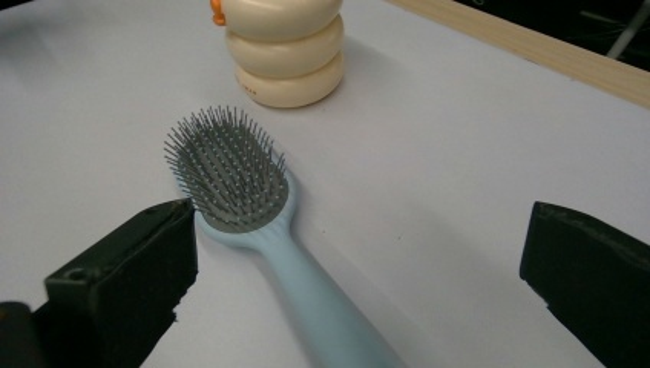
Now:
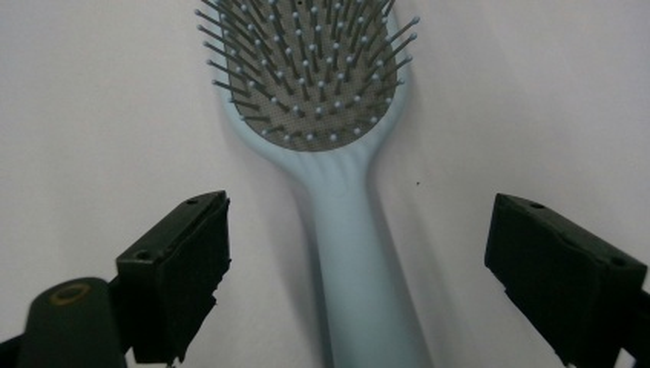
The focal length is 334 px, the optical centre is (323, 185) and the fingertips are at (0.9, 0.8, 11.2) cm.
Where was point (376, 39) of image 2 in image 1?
[266, 164]
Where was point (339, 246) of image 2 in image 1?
[287, 272]
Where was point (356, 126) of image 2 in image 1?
[273, 208]
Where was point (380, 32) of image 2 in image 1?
[268, 162]
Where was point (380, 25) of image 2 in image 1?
[267, 159]
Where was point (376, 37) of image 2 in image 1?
[266, 164]
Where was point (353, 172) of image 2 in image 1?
[281, 232]
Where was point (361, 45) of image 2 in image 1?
[260, 169]
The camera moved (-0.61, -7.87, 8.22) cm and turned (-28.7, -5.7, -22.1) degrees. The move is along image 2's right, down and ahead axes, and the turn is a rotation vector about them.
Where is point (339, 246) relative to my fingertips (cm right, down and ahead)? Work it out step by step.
Match in image 1: (287, 272)
Lens distortion: small
With the camera's turn undone = (287, 272) rotated by (28.7, 5.7, 22.1) degrees = (323, 92)
Disparity in y = 92 - 246 = -154 px
Pixels from centre = 92 - 185 = -93 px
Depth = (focal length × move down - pixels from centre × move ahead) / disparity = (334 × (-7.87) - (-93) × 8.22) / (-154) = (-2628.58 - (-764.46)) / (-154) = -1864.12 / (-154) = 12.1 cm
Right of the camera = (x - centre x) × depth / focal length = (339 - 323) × 12.1 / 334 = 0.6 cm
Down from the camera = (y - centre y) × depth / focal length = (246 - 185) × 12.1 / 334 = 2.2 cm
From the fingertips = (right, down, depth) - fingertips = (0.6, 2.2, 12.1) - (0.9, 0.8, 11.2) = (-0.3, 1.4, 0.9) cm
Between the fingers? maybe
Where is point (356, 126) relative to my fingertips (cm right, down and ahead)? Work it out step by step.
Match in image 1: (273, 208)
Lens distortion: small
With the camera's turn undone = (273, 208) rotated by (28.7, 5.7, 22.1) degrees = (332, 19)
Disparity in y = 19 - 126 = -107 px
Pixels from centre = 19 - 185 = -166 px
Depth = (focal length × move down - pixels from centre × move ahead) / disparity = (334 × (-7.87) - (-166) × 8.22) / (-107) = (-2628.58 - (-1364.52)) / (-107) = -1264.06 / (-107) = 11.8 cm
Right of the camera = (x - centre x) × depth / focal length = (356 - 323) × 11.8 / 334 = 1.2 cm
Down from the camera = (y - centre y) × depth / focal length = (126 - 185) × 11.8 / 334 = -2.1 cm
From the fingertips = (right, down, depth) - fingertips = (1.2, -2.1, 11.8) - (0.9, 0.8, 11.2) = (0.3, -2.9, 0.6) cm
Between the fingers? no
